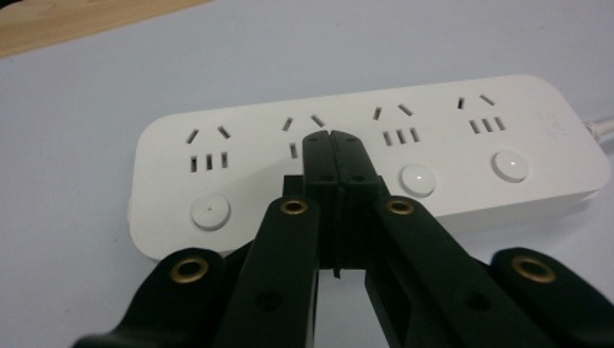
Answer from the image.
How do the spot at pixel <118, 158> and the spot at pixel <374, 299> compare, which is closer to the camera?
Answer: spot at pixel <374, 299>
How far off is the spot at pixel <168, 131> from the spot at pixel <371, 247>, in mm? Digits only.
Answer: 104
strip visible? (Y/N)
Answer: Y
